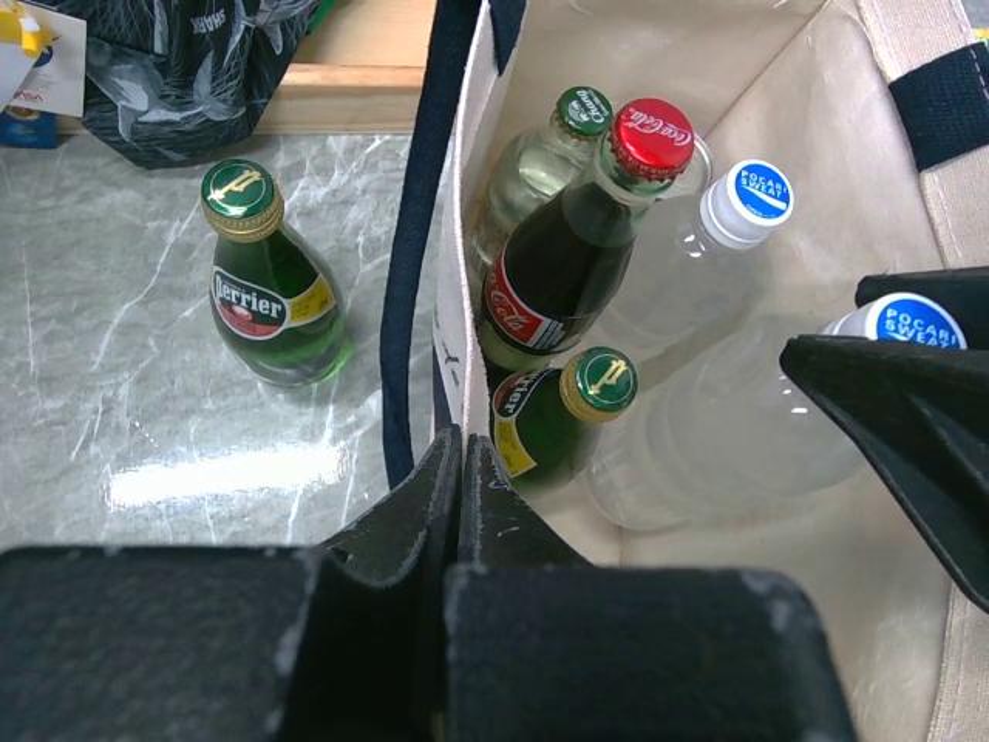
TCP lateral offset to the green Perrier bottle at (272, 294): 9 centimeters to the left.
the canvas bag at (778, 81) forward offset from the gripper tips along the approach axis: 21 centimeters.
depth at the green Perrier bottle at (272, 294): 27 centimeters.
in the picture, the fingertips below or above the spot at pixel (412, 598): Above.
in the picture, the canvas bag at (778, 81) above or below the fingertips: Above.
